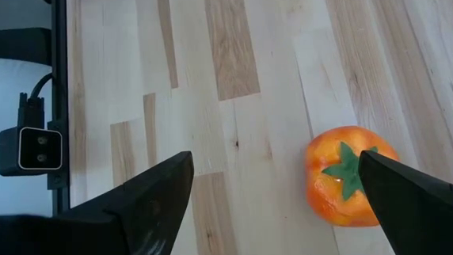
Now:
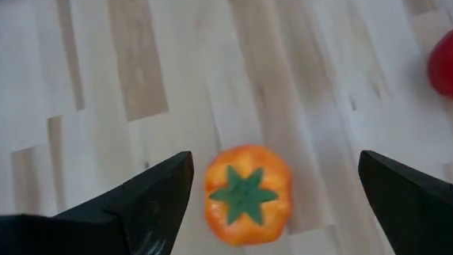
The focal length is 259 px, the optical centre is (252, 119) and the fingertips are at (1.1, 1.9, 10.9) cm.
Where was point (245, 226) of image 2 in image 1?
[358, 203]
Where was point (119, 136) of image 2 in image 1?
[211, 114]
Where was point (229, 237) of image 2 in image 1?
[338, 214]
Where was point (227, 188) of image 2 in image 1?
[341, 164]
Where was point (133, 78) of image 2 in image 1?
[226, 59]
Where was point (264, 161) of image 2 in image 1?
[375, 141]
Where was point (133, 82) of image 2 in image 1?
[225, 63]
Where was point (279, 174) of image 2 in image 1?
[391, 155]
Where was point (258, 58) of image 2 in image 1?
[352, 43]
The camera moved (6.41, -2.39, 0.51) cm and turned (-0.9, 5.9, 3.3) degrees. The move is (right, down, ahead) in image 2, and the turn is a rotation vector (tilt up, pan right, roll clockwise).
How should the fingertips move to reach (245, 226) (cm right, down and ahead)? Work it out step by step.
Match in image 1: (358, 203)
Lens distortion: small
Corrected for the turn = (358, 203) rotated by (0.9, -5.9, -3.3) degrees = (332, 190)
Disparity in x = 332 − 245 = 87 px
Pixels from centre = 332 − 252 = 80 px
Depth = (focal length × move right − pixels from centre × move ahead) / disparity = (259 × 6.41 − 80 × 0.51) / 87 = (1660.19 − 40.8) / 87 = 1619.39 / 87 = 18.6 cm
Right of the camera = (x − centre x) × depth / focal length = (245 − 252) × 18.6 / 259 = -0.5 cm
Down from the camera = (y − centre y) × depth / focal length = (226 − 119) × 18.6 / 259 = 7.7 cm
From the fingertips = (right, down, depth) − fingertips = (-0.5, 7.7, 18.6) − (1.1, 1.9, 10.9) = (-1.6, 5.8, 7.7) cm
Is that point where the fingertips would close? no
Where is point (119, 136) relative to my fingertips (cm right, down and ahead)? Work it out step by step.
Match in image 1: (211, 114)
Lens distortion: small
Corrected for the turn = (211, 114) rotated by (0.9, -5.9, -3.3) degrees = (183, 113)
Disparity in x = 183 − 119 = 64 px
Pixels from centre = 183 − 252 = -69 px
Depth = (focal length × move right − pixels from centre × move ahead) / disparity = (259 × 6.41 − (-69) × 0.51) / 64 = (1660.19 − (-35.19)) / 64 = 1695.38 / 64 = 26.5 cm
Right of the camera = (x − centre x) × depth / focal length = (119 − 252) × 26.5 / 259 = -13.6 cm
Down from the camera = (y − centre y) × depth / focal length = (136 − 119) × 26.5 / 259 = 1.7 cm
From the fingertips = (right, down, depth) − fingertips = (-13.6, 1.7, 26.5) − (1.1, 1.9, 10.9) = (-14.7, -0.2, 15.6) cm
Is that point where the fingertips would close? no
